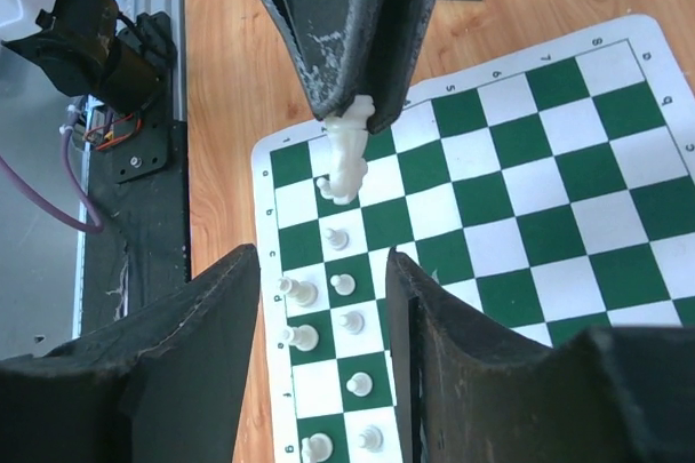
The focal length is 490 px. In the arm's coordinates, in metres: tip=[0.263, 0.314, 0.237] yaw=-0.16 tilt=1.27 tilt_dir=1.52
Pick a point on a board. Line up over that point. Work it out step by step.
Board: pixel (549, 188)
Going straight down, the gripper lands at: (433, 334)
Error right in the picture ≈ 0.089 m
Error up in the picture ≈ 0.095 m
Picture right, in the arm's axes = (cos(yaw), sin(yaw)) = (cos(-0.16), sin(-0.16)) = (0.987, -0.159)
Picture up, in the arm's axes = (-sin(yaw), cos(yaw)) = (0.159, 0.987)
Move = error right × picture right + error up × picture up = 0.089 × (0.987, -0.159) + 0.095 × (0.159, 0.987) = (0.103, 0.080) m
Goal = tip + move = (0.263, 0.314) + (0.103, 0.080) = (0.366, 0.394) m
Distance to move = √(0.103² + 0.080²) = 0.130 m
Lined up already (within 0.02 m)? 0.130 ≥ 0.02, so no
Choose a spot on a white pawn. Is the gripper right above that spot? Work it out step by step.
White pawn: pixel (300, 336)
Going straight down, the gripper lands at: (433, 334)
Error right in the picture ≈ -0.092 m
Error up in the picture ≈ -0.001 m
Picture right, in the arm's axes = (cos(yaw), sin(yaw)) = (cos(-0.16), sin(-0.16)) = (0.987, -0.159)
Picture up, in the arm's axes = (-sin(yaw), cos(yaw)) = (0.159, 0.987)
Move = error right × picture right + error up × picture up = -0.092 × (0.987, -0.159) + (-0.001) × (0.159, 0.987) = (-0.091, 0.014) m
Goal = tip + move = (0.263, 0.314) + (-0.091, 0.014) = (0.172, 0.328) m
Distance to move = √((-0.091)² + 0.014²) = 0.092 m
Lined up (within 0.02 m)? 0.092 ≥ 0.02, so no
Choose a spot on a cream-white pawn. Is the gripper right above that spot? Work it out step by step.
Cream-white pawn: pixel (300, 290)
Going straight down, the gripper lands at: (433, 334)
Error right in the picture ≈ -0.093 m
Error up in the picture ≈ 0.033 m
Picture right, in the arm's axes = (cos(yaw), sin(yaw)) = (cos(-0.16), sin(-0.16)) = (0.987, -0.159)
Picture up, in the arm's axes = (-sin(yaw), cos(yaw)) = (0.159, 0.987)
Move = error right × picture right + error up × picture up = -0.093 × (0.987, -0.159) + 0.033 × (0.159, 0.987) = (-0.087, 0.047) m
Goal = tip + move = (0.263, 0.314) + (-0.087, 0.047) = (0.176, 0.361) m
Distance to move = √((-0.087)² + 0.047²) = 0.099 m
Lined up (within 0.02 m)? 0.099 ≥ 0.02, so no
